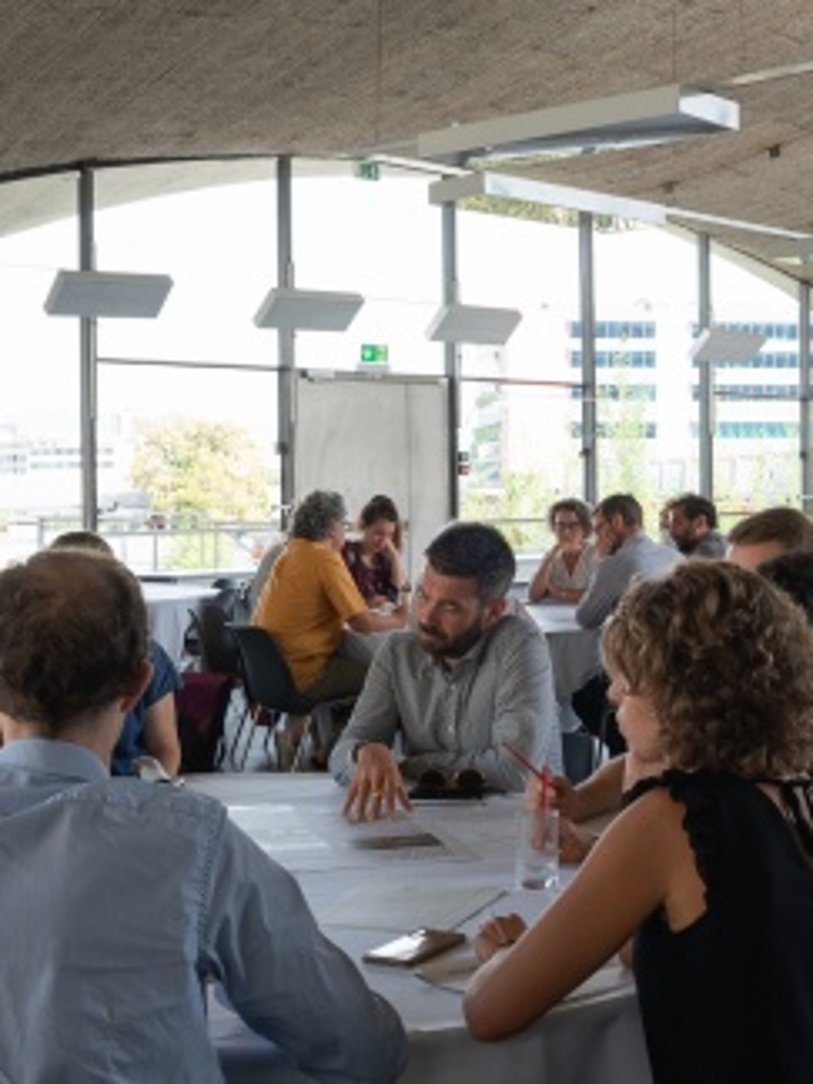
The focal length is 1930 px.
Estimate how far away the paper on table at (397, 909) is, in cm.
286.9
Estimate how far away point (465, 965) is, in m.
2.480
